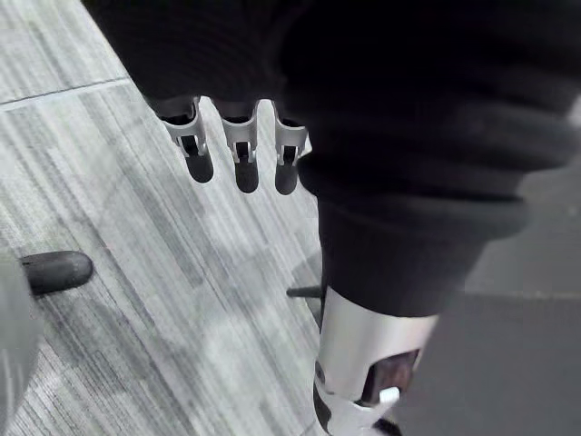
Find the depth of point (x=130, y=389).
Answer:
~0.528m.
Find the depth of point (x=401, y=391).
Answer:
~0.088m.
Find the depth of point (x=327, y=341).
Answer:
~0.080m.
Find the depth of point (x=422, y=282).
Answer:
~0.062m.
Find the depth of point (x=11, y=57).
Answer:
~0.493m.
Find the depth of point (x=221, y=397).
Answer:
~0.625m.
